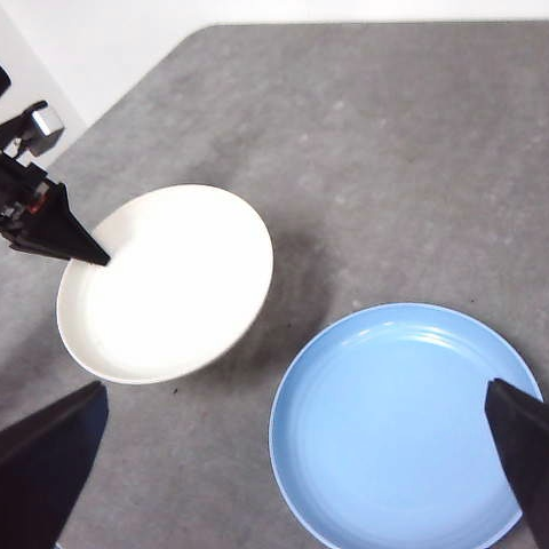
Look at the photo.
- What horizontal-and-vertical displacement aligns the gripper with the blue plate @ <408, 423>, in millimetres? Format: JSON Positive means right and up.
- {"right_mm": 85, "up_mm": -176}
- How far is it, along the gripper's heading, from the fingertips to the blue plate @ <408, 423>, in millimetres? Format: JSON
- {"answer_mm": 219}
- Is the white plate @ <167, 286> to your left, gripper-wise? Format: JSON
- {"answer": true}
